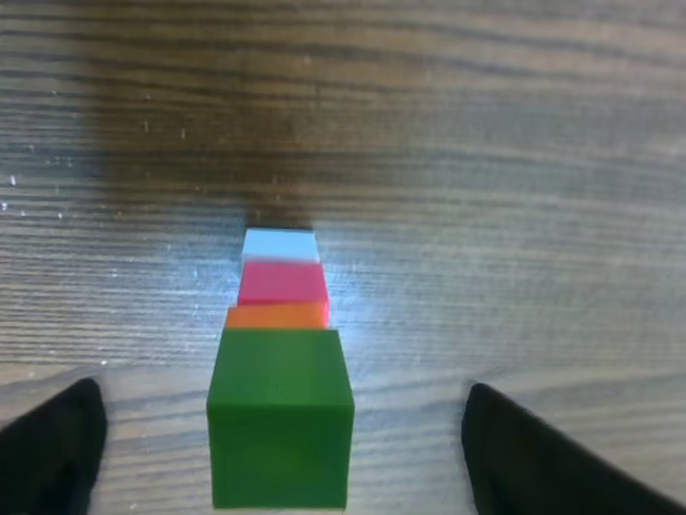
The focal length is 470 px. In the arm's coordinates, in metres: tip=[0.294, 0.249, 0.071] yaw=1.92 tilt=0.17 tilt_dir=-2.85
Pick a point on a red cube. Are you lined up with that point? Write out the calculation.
Red cube: at (283, 281)
Where the gripper would land: (282, 406)
Offset right in the picture ~ 0.001 m
Offset up in the picture ~ 0.011 m
Picture right, in the arm's axes = (cos(yaw), sin(yaw)) = (cos(1.92), sin(1.92)) = (-0.342, 0.940)
Picture up, in the arm's axes = (-sin(yaw), cos(yaw)) = (-0.940, -0.342)
Move = offset right * picture right + offset up * picture up = 0.001 * (-0.342, 0.940) + 0.011 * (-0.940, -0.342) = (-0.011, -0.003) m
New position = tip + move = (0.294, 0.249) + (-0.011, -0.003) = (0.283, 0.246) m
Length of the move = sqrt((-0.011)**2 + (-0.003)**2) = 0.011 m
Lined up (within 0.02 m)? 0.011 < 0.02, so yes
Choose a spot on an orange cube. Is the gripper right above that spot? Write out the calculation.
Orange cube: at (283, 315)
Where the gripper would land: (282, 406)
Offset right in the picture ~ 0.000 m
Offset up in the picture ~ 0.009 m
Picture right, in the arm's axes = (cos(yaw), sin(yaw)) = (cos(1.92), sin(1.92)) = (-0.342, 0.940)
Picture up, in the arm's axes = (-sin(yaw), cos(yaw)) = (-0.940, -0.342)
Move = offset right * picture right + offset up * picture up = 0.000 * (-0.342, 0.940) + 0.009 * (-0.940, -0.342) = (-0.008, -0.003) m
New position = tip + move = (0.294, 0.249) + (-0.008, -0.003) = (0.286, 0.246) m
Length of the move = sqrt((-0.008)**2 + (-0.003)**2) = 0.009 m
Lined up (within 0.02 m)? 0.009 < 0.02, so yes
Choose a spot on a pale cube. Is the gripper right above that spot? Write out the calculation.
Pale cube: at (282, 246)
Where the gripper would land: (282, 406)
Offset right in the picture ~ 0.000 m
Offset up in the picture ~ 0.014 m
Picture right, in the arm's axes = (cos(yaw), sin(yaw)) = (cos(1.92), sin(1.92)) = (-0.342, 0.940)
Picture up, in the arm's axes = (-sin(yaw), cos(yaw)) = (-0.940, -0.342)
Move = offset right * picture right + offset up * picture up = 0.000 * (-0.342, 0.940) + 0.014 * (-0.940, -0.342) = (-0.013, -0.005) m
New position = tip + move = (0.294, 0.249) + (-0.013, -0.005) = (0.281, 0.244) m
Length of the move = sqrt((-0.013)**2 + (-0.005)**2) = 0.014 m
Lined up (within 0.02 m)? 0.014 < 0.02, so yes
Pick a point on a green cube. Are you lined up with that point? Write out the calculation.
Green cube: at (282, 415)
Where the gripper would land: (282, 406)
Offset right in the picture ~ 0.001 m
Offset up in the picture ~ 0.008 m
Picture right, in the arm's axes = (cos(yaw), sin(yaw)) = (cos(1.92), sin(1.92)) = (-0.342, 0.940)
Picture up, in the arm's axes = (-sin(yaw), cos(yaw)) = (-0.940, -0.342)
Move = offset right * picture right + offset up * picture up = 0.001 * (-0.342, 0.940) + 0.008 * (-0.940, -0.342) = (-0.008, -0.002) m
New position = tip + move = (0.294, 0.249) + (-0.008, -0.002) = (0.286, 0.247) m
Length of the move = sqrt((-0.008)**2 + (-0.002)**2) = 0.008 m
Lined up (within 0.02 m)? 0.008 < 0.02, so yes
